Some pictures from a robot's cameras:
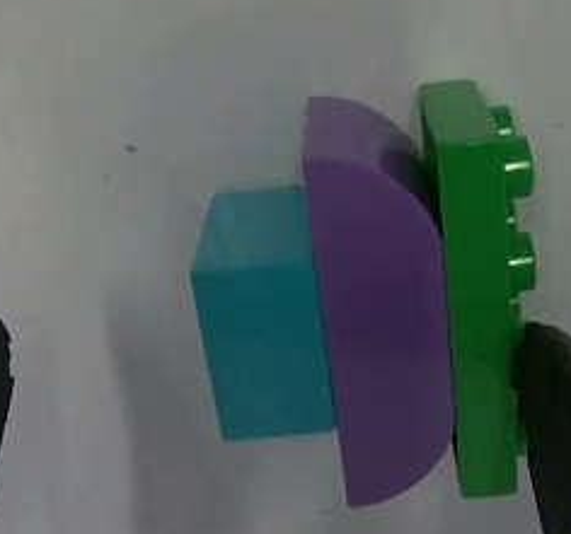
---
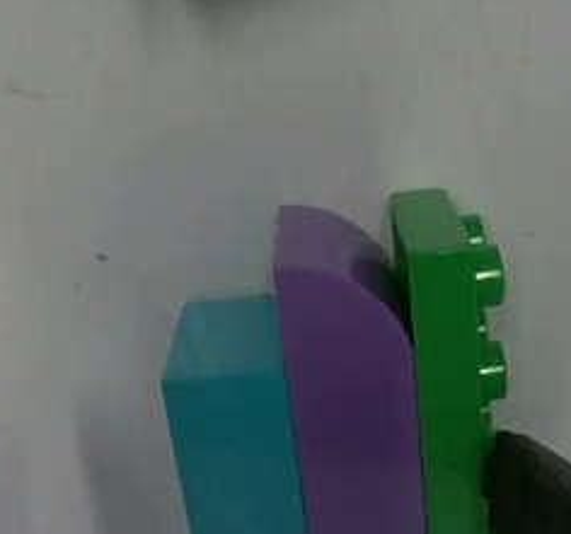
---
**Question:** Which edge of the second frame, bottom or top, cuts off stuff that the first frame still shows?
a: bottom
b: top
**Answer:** a: bottom

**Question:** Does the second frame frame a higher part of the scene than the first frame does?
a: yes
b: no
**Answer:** a: yes

